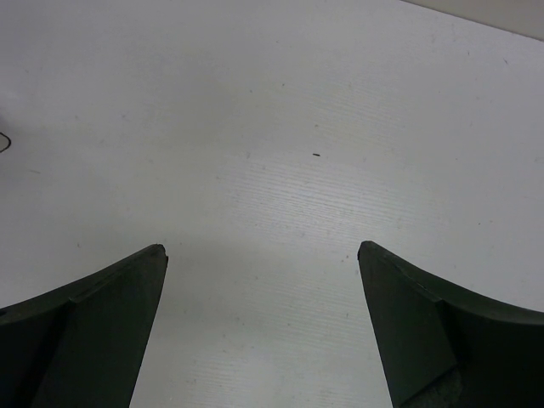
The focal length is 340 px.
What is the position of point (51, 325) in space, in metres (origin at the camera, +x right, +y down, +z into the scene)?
(-0.049, 0.026, 0.073)

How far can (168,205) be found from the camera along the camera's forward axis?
328mm

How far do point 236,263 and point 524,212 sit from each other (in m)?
0.32

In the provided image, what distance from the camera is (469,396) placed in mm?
69

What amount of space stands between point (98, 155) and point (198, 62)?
13.6cm

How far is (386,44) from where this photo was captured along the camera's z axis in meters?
0.36

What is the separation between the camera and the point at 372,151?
354mm

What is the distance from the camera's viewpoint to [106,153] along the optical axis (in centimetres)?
32.5

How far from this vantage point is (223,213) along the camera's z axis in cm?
33.3

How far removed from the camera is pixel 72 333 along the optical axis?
0.08 m

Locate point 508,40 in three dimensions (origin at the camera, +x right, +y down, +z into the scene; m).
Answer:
(0.268, -0.189, 0.379)

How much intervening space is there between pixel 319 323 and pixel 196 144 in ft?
0.71

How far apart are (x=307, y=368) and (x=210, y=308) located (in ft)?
0.37

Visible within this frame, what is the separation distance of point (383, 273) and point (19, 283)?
0.34m

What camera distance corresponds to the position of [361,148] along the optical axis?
0.35 m

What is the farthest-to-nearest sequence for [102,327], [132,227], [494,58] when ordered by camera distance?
[494,58]
[132,227]
[102,327]

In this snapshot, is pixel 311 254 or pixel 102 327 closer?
pixel 102 327

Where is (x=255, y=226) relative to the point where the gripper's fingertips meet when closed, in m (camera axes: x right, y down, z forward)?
(-0.013, 0.001, 0.186)

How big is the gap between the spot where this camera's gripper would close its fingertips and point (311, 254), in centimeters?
19.8

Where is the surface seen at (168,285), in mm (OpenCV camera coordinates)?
(-101, 76, 323)

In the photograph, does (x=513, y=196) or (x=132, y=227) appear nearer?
(x=132, y=227)

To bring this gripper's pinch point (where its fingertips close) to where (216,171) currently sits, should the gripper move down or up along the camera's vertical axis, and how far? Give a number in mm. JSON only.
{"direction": "up", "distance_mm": 54}

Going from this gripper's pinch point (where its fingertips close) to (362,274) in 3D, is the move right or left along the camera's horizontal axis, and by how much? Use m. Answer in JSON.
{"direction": "right", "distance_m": 0.043}

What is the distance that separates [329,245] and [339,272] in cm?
2.9

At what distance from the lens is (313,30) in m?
0.35

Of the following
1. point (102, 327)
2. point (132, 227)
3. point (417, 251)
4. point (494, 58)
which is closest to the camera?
point (102, 327)

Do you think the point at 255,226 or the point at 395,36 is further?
the point at 395,36
